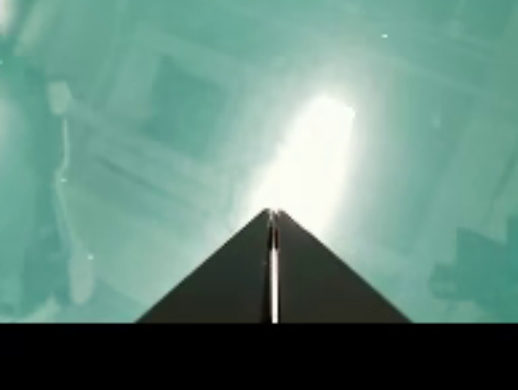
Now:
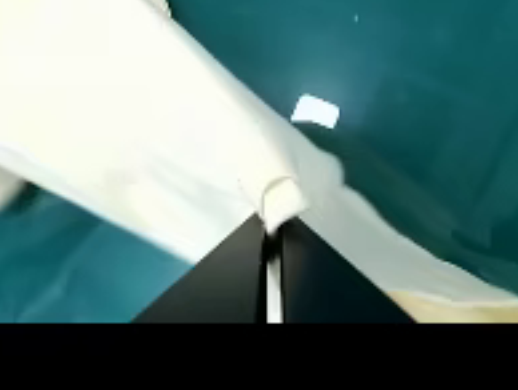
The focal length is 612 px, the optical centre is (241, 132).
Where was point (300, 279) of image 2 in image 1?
on the gripper
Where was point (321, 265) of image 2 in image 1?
on the gripper
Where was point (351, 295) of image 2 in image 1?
on the gripper
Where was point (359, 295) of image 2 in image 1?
on the gripper
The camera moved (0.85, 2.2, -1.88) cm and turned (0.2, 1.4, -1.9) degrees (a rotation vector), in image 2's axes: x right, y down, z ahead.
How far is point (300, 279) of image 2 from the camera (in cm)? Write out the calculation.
In image 1: it moves with the camera, so can't triangulate
Depth ≈ 12.4 cm
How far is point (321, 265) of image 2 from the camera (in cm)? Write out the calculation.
In image 1: it moves with the camera, so can't triangulate
Depth ≈ 12.9 cm
